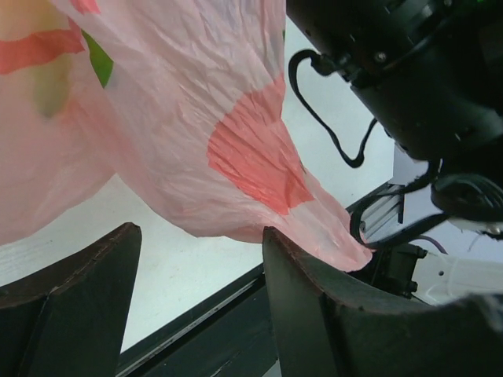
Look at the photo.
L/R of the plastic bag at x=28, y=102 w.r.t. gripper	Left
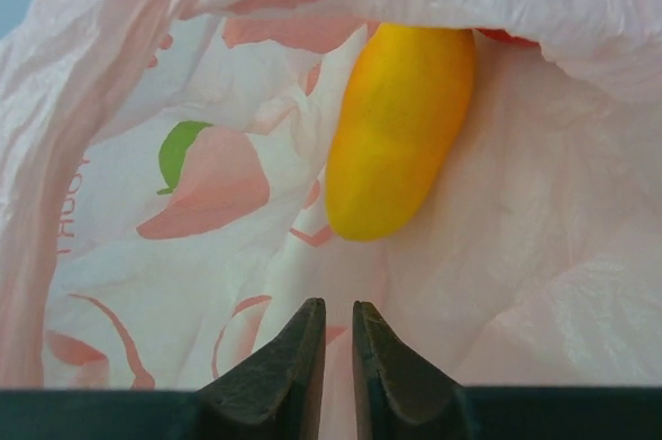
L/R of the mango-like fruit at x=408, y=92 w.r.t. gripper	Right
